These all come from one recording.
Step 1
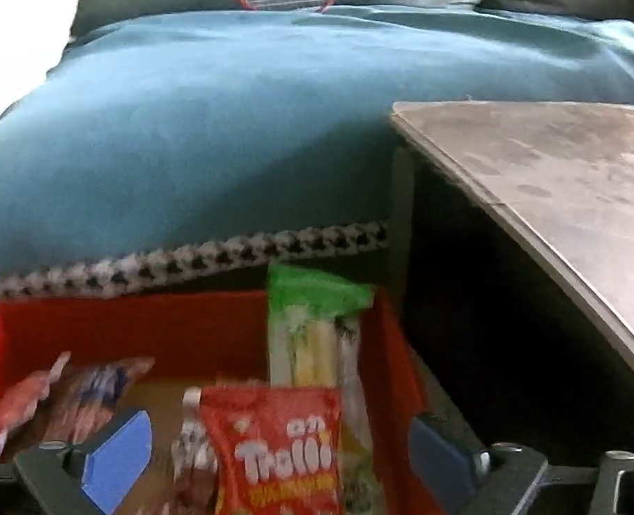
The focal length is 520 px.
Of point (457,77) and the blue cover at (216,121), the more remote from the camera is point (457,77).
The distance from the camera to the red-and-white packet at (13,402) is 0.277 m.
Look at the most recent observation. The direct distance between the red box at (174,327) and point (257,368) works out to 0.063 m.
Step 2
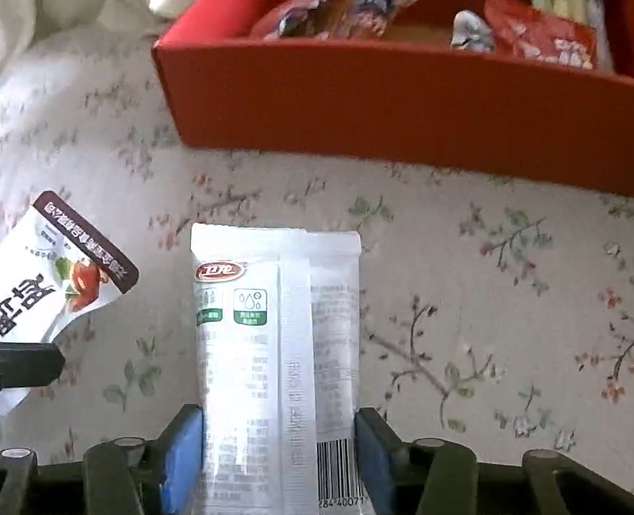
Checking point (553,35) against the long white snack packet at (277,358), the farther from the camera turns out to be point (553,35).
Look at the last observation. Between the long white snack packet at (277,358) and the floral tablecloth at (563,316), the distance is 0.135 m.
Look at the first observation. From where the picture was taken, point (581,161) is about 0.280 m away.
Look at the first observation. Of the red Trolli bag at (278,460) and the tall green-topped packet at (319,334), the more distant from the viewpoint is the tall green-topped packet.
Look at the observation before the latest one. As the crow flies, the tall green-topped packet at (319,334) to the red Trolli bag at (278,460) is 0.088 m.
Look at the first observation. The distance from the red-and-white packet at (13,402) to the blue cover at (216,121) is 0.227 m.
